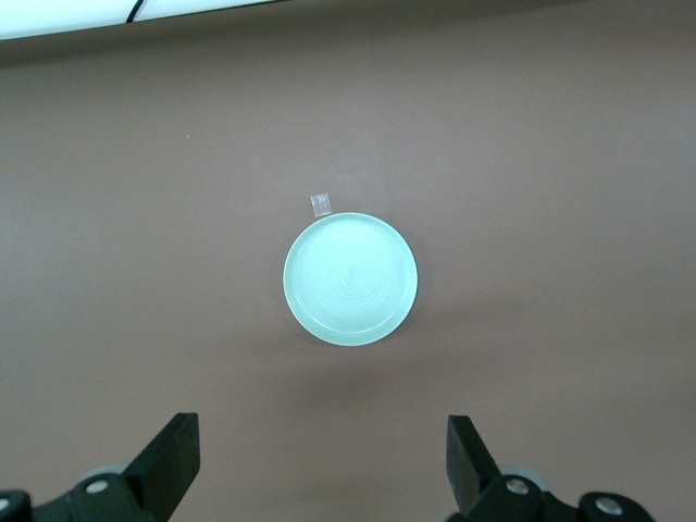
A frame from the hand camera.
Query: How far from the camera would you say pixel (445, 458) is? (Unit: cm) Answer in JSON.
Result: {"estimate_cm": 60.7}
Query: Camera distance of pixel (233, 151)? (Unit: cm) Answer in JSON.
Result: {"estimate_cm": 58.9}
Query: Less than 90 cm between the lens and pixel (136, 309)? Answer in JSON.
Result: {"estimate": true}
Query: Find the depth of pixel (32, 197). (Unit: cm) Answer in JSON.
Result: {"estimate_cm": 59.8}
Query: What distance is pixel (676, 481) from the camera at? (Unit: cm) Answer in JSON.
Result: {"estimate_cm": 60.2}
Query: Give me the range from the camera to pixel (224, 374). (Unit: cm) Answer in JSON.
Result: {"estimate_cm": 60.7}
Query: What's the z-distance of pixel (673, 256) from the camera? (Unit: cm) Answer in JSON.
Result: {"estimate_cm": 58.4}
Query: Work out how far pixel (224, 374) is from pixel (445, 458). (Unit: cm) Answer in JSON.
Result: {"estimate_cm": 34.1}
